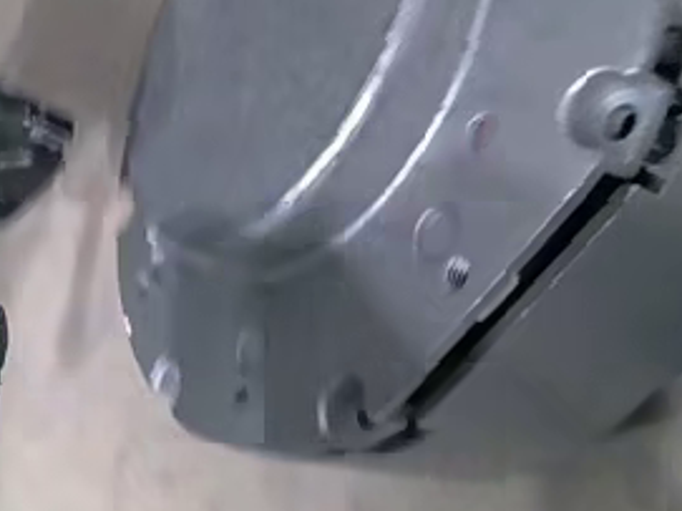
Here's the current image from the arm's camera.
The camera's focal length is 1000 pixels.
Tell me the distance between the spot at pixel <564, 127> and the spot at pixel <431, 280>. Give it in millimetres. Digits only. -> 17
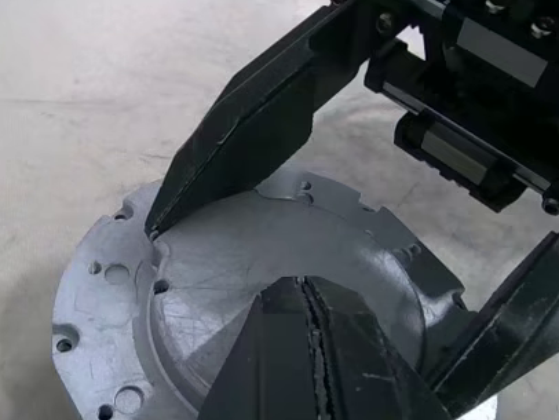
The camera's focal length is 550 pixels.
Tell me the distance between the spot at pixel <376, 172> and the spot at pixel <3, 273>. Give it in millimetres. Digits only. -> 139
